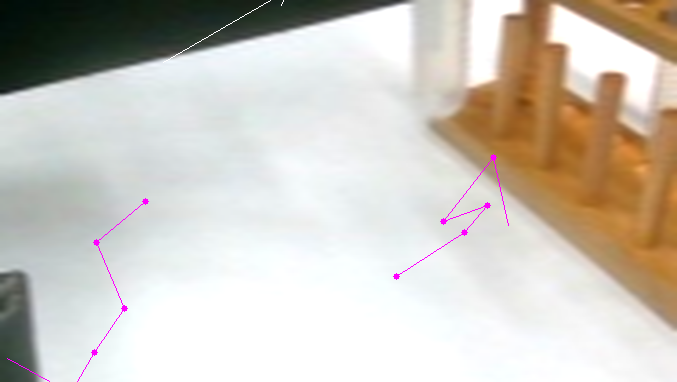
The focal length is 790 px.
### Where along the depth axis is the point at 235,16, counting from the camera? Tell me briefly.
It's roughly 117.9 centimeters from the lens.

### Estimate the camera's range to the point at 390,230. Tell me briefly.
The depth is 34.9 centimeters.

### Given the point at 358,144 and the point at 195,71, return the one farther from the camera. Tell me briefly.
Probably the point at 195,71.

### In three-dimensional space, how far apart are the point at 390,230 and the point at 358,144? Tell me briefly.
Roughly 7.3 centimeters.

